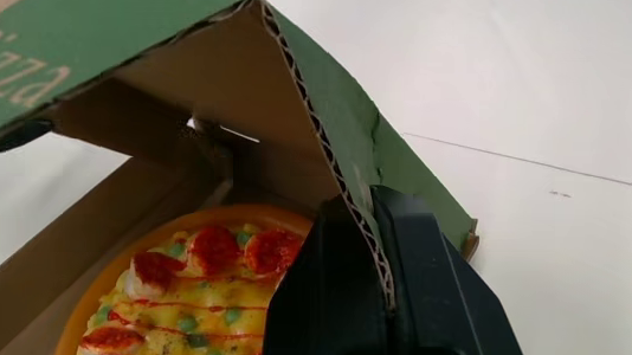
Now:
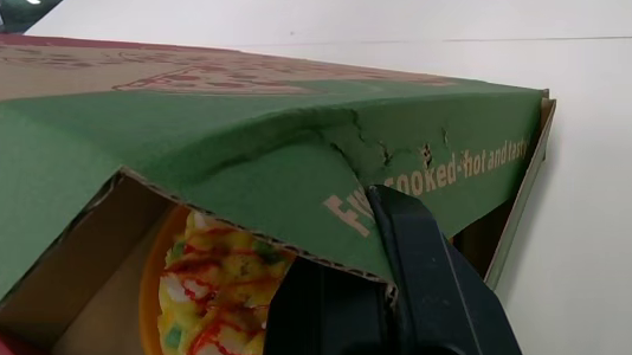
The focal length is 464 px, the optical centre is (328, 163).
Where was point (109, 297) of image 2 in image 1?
[19, 350]
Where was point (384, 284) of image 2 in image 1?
on the gripper
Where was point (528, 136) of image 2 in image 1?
hidden
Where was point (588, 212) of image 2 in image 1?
hidden
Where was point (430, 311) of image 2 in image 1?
on the gripper
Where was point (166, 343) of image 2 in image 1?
out of view
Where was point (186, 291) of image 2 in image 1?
out of view
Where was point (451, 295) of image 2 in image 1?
on the gripper
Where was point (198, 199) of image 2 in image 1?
on the gripper
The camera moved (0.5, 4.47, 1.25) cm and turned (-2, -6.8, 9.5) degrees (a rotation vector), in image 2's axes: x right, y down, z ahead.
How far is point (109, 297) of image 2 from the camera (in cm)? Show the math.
Match in image 1: (19, 350)
Lens distortion: small
Without the rotation = (19, 350) rotated by (2, 6.8, -9.5) degrees = (127, 361)
Parallax in y = 361 - 297 = 64 px
Pixels from centre = 361 - 163 = 198 px
Depth = (focal length * move down - pixels from centre * move ahead) / parallax = (464 * 4.47 - 198 * 1.25) / 64 = (2074.08 - 247.5) / 64 = 1826.58 / 64 = 28.5 cm
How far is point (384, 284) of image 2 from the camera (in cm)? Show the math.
Match in image 1: it moves with the camera, so can't triangulate
Depth by eye ~ 6.5 cm
